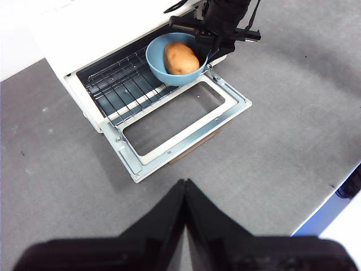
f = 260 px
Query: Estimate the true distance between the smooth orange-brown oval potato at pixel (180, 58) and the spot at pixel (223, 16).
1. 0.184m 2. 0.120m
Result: 2
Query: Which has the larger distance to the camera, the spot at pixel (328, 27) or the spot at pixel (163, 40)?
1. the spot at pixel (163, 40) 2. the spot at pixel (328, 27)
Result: 2
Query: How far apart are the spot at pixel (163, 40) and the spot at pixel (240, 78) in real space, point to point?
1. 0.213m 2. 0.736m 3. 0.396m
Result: 1
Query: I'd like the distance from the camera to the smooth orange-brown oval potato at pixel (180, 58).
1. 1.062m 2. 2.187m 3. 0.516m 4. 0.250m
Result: 3
